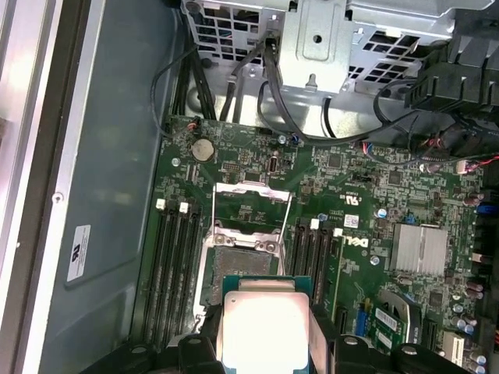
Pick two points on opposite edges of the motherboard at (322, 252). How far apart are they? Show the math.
True size ≈ 30.1 cm
Edge pixels: (146, 228), (470, 273)
Apparent size = √((470 − 146)² + (273 − 228)²) = 327 px
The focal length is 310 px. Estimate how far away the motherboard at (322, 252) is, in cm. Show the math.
Depth = focal length × true size / apparent size = 310 × 30.1 / 327 = 28.5 cm
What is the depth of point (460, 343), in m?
0.269
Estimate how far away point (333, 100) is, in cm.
30.6
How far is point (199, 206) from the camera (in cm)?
28.4
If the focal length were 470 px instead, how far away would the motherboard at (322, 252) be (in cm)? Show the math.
Depth = focal length × true size / apparent size = 470 × 30.1 / 327 = 43.3 cm
